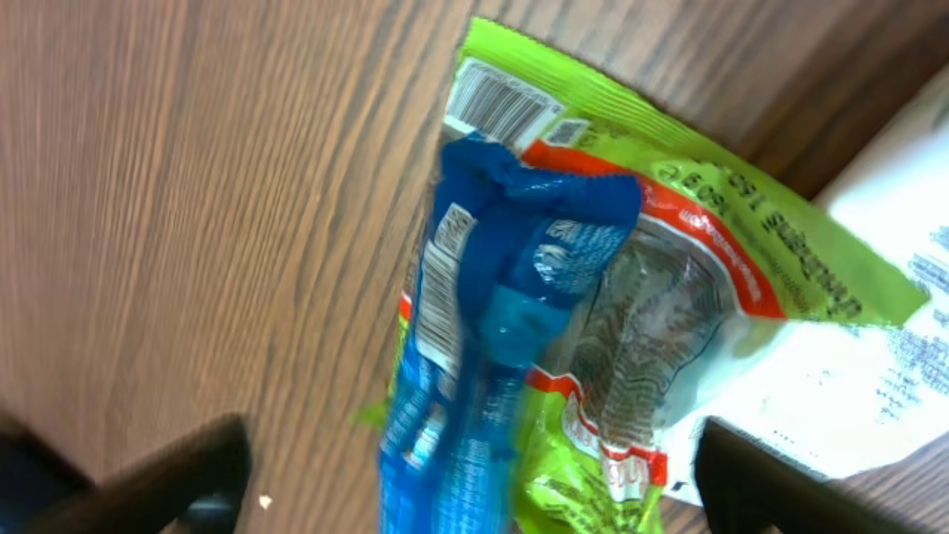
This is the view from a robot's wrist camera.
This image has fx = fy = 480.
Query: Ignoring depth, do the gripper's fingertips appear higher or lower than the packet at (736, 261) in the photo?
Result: lower
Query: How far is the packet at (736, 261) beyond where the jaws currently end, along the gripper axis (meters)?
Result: 0.041 m
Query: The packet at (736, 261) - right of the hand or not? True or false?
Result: true
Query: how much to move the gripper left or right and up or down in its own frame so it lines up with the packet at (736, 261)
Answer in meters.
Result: right 0.068 m and up 0.021 m
